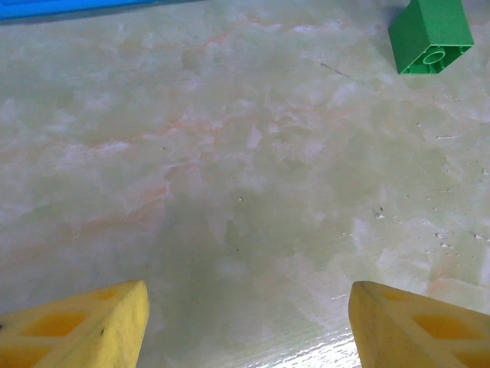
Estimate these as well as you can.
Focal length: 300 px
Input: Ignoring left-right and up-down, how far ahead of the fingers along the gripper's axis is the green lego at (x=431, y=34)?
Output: 14.2 centimetres
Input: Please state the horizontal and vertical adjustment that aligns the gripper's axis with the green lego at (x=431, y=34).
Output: Right by 11.3 centimetres, up by 6.3 centimetres
